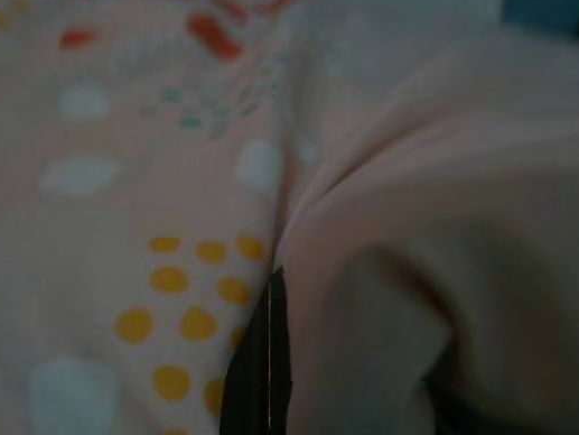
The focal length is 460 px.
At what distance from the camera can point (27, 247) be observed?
0.095 metres

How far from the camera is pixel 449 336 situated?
0.066 meters

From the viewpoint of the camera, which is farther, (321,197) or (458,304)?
(321,197)

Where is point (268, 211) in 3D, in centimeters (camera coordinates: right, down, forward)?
(-0.5, -0.1, 10.4)

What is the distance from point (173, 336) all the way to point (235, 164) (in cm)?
4.6

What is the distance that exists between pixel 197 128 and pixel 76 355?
6.5 cm

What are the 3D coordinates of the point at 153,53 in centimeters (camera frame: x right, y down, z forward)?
(-4.3, -5.2, 14.1)

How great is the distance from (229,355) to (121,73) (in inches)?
3.69

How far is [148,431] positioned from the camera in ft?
0.252

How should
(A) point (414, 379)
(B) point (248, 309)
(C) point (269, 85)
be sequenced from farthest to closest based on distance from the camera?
1. (C) point (269, 85)
2. (B) point (248, 309)
3. (A) point (414, 379)

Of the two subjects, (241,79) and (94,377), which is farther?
(241,79)

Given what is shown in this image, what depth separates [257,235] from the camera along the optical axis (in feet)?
0.328

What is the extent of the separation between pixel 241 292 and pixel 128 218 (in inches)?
1.31

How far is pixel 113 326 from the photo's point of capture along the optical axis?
0.284 ft

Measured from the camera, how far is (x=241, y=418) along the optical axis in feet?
0.218

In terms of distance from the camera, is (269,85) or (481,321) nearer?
(481,321)

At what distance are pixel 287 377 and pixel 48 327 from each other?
0.160 ft

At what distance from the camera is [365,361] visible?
0.216 feet

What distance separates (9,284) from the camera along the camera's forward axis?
0.294 feet

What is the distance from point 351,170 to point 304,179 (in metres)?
0.013

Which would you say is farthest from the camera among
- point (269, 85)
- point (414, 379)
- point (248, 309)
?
point (269, 85)

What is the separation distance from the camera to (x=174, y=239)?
100 millimetres

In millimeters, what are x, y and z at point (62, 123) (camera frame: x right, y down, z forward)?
(-61, -25, 118)
